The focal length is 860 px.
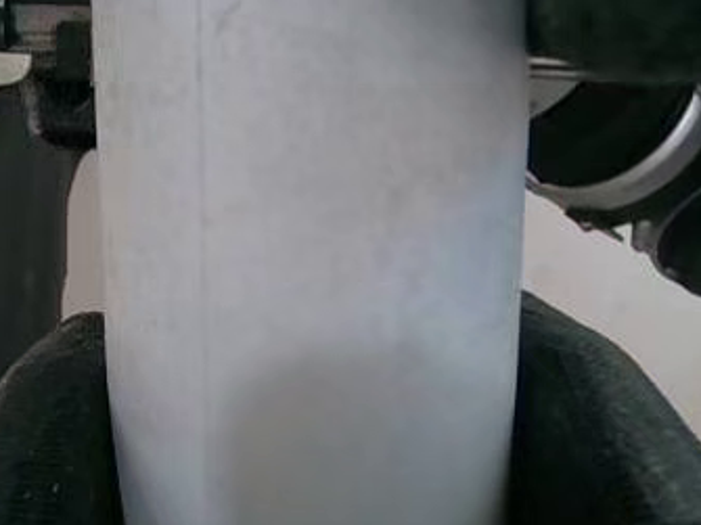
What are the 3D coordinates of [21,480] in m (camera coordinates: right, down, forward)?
(-0.025, 0.017, 0.062)

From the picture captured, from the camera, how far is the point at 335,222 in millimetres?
62

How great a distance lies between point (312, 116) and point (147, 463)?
0.03 meters

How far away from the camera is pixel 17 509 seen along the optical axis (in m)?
0.06

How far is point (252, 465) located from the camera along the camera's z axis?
0.215ft

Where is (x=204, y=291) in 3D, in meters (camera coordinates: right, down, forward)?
(-0.011, 0.002, 0.064)

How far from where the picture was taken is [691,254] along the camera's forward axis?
28.4 centimetres

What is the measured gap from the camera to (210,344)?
0.211ft

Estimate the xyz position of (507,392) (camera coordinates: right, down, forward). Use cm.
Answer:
(1.3, 1.1, 7.3)

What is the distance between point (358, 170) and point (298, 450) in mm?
22

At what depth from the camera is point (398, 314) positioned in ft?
0.21

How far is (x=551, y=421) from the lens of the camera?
0.238ft

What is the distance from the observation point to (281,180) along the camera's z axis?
6.2 centimetres

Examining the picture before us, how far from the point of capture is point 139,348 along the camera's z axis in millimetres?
68

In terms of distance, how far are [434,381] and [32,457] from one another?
32 mm

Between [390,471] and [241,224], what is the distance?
22 mm
